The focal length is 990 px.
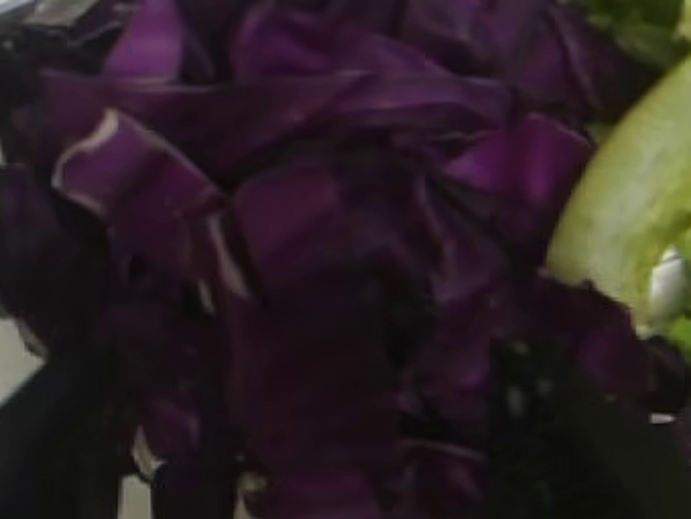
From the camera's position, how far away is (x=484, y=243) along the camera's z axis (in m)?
0.171

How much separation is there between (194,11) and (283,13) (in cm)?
1.3

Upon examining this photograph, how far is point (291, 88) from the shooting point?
0.148 metres

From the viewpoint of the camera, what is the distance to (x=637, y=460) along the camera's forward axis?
9.0cm

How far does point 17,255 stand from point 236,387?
0.129ft

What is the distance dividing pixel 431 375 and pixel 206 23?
7.4 cm

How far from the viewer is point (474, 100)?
15.7cm

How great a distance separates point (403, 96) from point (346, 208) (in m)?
0.020

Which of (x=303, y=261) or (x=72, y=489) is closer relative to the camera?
(x=72, y=489)

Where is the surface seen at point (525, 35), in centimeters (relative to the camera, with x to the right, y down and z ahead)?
(2.9, -3.5, 15.7)

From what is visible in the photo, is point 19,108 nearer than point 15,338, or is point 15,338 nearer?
point 19,108

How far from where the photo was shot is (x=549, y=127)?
0.164 metres

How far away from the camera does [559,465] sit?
3.74 inches

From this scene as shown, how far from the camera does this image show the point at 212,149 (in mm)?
146

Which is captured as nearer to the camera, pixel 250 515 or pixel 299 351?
pixel 299 351

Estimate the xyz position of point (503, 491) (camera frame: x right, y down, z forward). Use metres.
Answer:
(0.017, 0.026, 0.114)

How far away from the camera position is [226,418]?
0.168m

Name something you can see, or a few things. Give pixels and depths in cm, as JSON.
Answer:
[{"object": "cabbage", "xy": [316, 190], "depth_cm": 13.8}]
